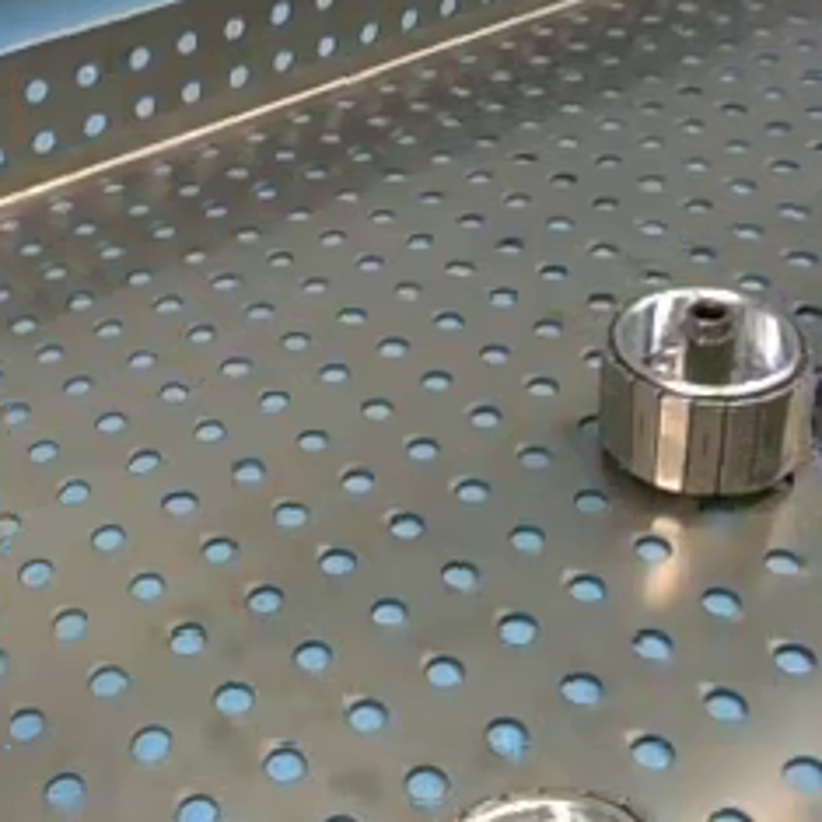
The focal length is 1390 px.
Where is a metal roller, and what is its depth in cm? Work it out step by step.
Position in the image: (704, 379)
Endpoints: (706, 288), (706, 494)
Apparent size = 494 - 288 = 206 px
Physical size ≈ 3.8 cm
Depth = focal length × physical size / apparent size = 1390 × 3.8 / 206 = 25.6 cm
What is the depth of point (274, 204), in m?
0.336
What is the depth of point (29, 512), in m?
0.253
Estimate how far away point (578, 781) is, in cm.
20.2
